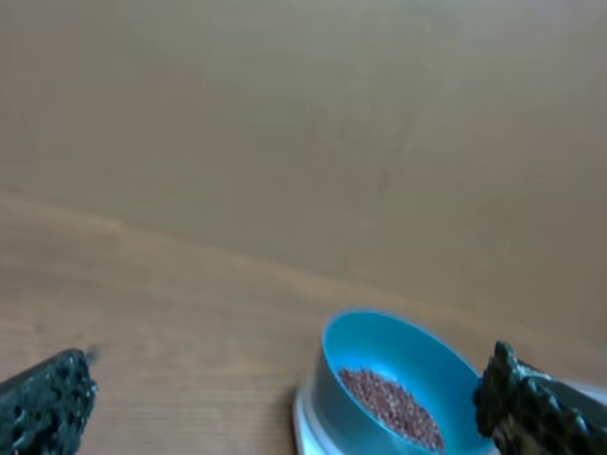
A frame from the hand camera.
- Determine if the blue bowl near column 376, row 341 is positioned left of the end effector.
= Nope.
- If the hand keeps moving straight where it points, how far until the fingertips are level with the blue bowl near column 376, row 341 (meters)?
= 0.272
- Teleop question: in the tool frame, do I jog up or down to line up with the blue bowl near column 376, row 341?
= down
